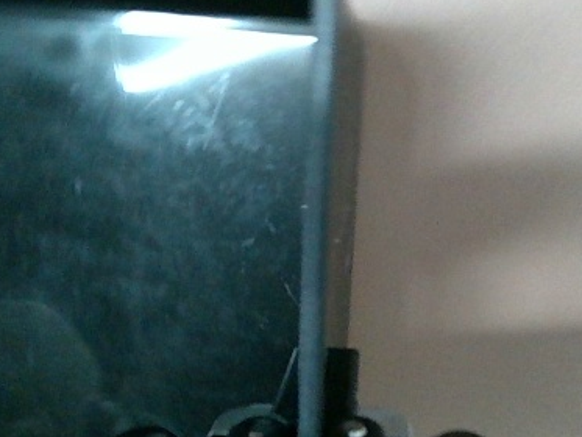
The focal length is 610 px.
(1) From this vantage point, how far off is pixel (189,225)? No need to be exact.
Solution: roughly 20 cm
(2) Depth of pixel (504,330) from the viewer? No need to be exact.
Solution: roughly 19 cm
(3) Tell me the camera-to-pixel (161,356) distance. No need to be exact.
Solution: roughly 20 cm
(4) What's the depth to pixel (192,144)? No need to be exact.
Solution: roughly 19 cm
